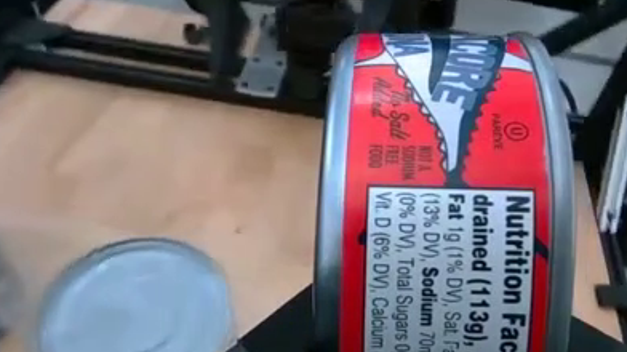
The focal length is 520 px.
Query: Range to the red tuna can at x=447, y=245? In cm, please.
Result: 7 cm.
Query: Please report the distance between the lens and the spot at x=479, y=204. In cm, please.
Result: Estimated at 7 cm.
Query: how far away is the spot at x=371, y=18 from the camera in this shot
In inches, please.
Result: About 12 in.
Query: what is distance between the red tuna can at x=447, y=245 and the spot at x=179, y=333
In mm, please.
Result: I get 192 mm.
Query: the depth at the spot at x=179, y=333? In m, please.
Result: Approximately 0.24 m.
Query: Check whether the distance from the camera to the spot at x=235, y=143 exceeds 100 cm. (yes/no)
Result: no
